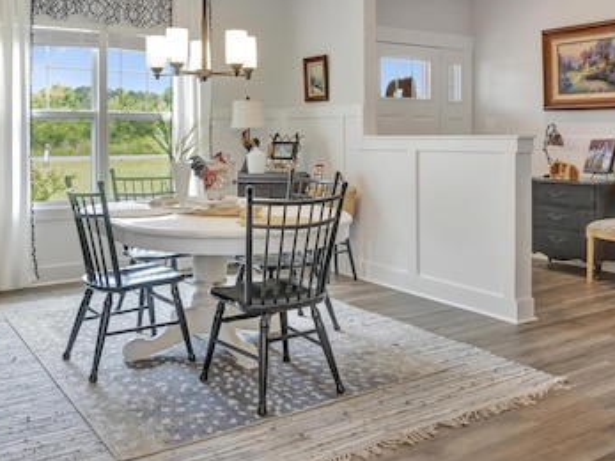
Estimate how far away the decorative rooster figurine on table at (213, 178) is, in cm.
364.3
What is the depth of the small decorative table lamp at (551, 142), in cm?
594.5
